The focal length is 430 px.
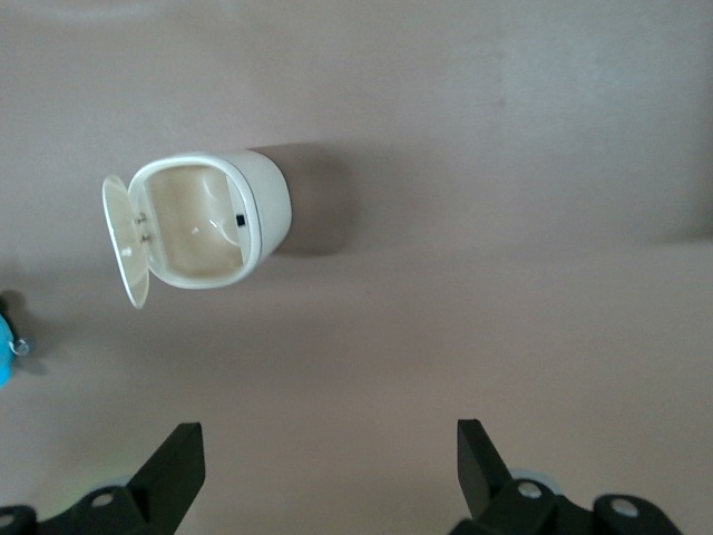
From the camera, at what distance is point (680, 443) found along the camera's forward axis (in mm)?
552

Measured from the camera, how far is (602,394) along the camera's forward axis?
547mm

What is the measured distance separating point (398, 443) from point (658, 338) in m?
0.366

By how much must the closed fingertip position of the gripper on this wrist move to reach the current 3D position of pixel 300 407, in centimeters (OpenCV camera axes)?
(-8.1, 15.2, 47.7)

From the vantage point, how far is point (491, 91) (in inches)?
17.87

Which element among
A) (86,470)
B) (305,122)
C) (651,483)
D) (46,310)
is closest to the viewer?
(305,122)

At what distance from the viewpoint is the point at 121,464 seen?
735 millimetres

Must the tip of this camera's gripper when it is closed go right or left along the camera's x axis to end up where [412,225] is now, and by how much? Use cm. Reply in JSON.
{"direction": "right", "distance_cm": 7.1}

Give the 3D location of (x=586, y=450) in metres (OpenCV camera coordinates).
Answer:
(0.306, 0.248, 0.578)

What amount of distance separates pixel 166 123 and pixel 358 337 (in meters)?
0.362

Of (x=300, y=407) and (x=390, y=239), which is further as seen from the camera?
(x=300, y=407)

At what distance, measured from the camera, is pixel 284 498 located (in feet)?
2.288

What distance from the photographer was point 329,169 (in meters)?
0.510

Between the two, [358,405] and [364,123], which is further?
[358,405]

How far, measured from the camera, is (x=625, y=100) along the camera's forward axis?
0.437 metres

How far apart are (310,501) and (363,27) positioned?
681 millimetres

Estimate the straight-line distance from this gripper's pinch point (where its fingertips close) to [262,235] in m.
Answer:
0.291

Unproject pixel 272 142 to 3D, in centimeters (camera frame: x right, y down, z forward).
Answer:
(-10.6, -15.0, 50.9)

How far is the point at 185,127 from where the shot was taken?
0.520 m

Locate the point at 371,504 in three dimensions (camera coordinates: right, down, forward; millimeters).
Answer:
(16, 372, 671)

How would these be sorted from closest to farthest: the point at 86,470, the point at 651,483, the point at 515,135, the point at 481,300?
the point at 515,135 → the point at 481,300 → the point at 651,483 → the point at 86,470

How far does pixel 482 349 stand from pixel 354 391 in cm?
18.8

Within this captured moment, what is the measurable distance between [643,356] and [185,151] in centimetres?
61.8

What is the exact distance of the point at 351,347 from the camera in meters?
0.584

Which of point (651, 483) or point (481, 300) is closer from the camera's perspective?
point (481, 300)

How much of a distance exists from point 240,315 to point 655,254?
20.51 inches

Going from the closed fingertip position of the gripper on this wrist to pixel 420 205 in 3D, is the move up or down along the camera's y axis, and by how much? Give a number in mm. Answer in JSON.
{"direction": "up", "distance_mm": 127}
